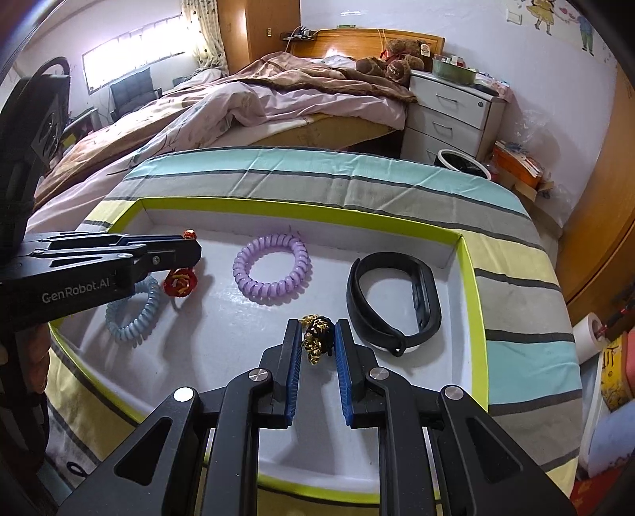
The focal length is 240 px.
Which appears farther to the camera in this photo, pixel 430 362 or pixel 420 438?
pixel 430 362

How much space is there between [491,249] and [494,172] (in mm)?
1101

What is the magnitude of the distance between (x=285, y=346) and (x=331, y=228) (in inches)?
3.77

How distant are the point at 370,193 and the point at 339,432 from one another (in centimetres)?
19.7

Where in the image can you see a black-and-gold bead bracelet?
(318, 337)

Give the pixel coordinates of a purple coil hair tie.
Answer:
(272, 268)

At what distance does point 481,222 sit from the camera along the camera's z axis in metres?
0.195

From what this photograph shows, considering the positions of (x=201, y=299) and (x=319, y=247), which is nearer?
(x=201, y=299)

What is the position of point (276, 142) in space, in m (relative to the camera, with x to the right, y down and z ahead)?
(-0.129, -0.403, 0.717)

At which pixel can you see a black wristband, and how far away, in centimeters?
(393, 302), 14.6 centimeters

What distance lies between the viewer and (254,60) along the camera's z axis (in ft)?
5.058

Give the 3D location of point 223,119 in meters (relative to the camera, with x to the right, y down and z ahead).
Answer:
(-0.272, -0.435, 0.592)

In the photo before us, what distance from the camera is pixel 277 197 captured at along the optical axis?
22.1 centimetres

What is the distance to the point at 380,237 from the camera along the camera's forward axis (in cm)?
15.9

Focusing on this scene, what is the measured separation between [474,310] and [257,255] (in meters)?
0.144

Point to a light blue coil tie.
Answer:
(135, 314)

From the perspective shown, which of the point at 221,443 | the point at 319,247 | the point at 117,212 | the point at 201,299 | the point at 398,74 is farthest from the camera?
the point at 398,74

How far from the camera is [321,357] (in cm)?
12.6

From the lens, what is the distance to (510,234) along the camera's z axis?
0.185 meters

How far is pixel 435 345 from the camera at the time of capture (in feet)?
0.416

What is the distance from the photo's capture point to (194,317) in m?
0.141

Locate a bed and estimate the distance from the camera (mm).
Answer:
(246, 107), 618 mm
